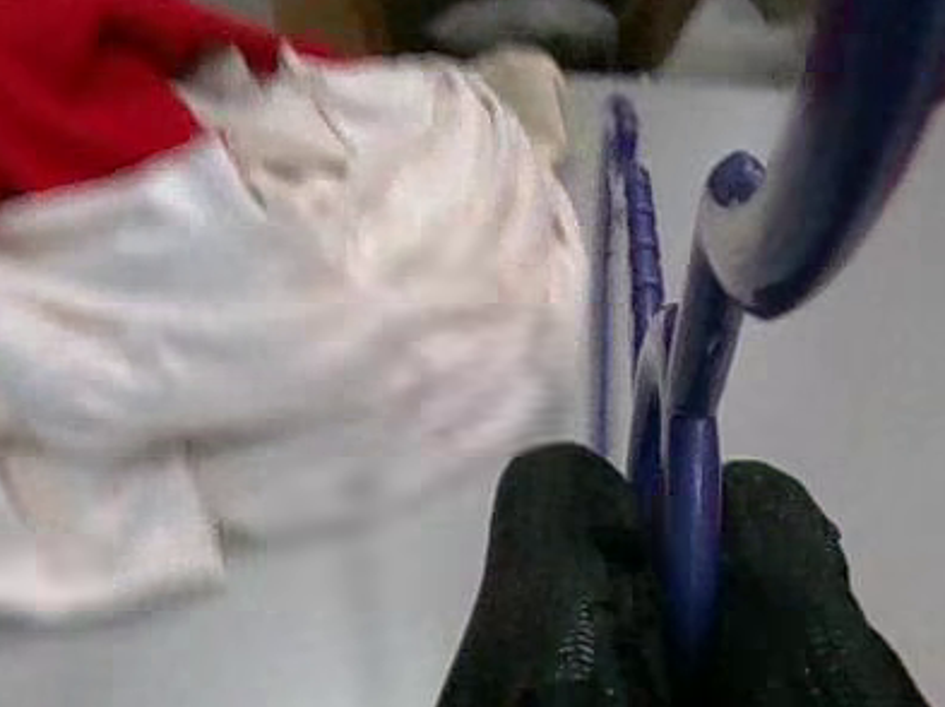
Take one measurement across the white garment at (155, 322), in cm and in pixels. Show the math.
True span ≈ 11.0 cm
Edges: (90, 184), (256, 534)
Apparent span = √((256 − 90)² + (534 − 184)²) = 387 px
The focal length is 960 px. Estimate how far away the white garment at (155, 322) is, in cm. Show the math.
Distance from the camera = focal length × true span ÷ apparent span = 960 × 11.0 ÷ 387 = 27.3 cm
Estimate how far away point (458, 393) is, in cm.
29.5
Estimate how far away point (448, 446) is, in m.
0.286
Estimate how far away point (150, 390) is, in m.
0.246
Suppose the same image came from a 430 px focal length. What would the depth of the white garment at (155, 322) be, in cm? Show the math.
Distance from the camera = focal length × true span ÷ apparent span = 430 × 11.0 ÷ 387 = 12.2 cm
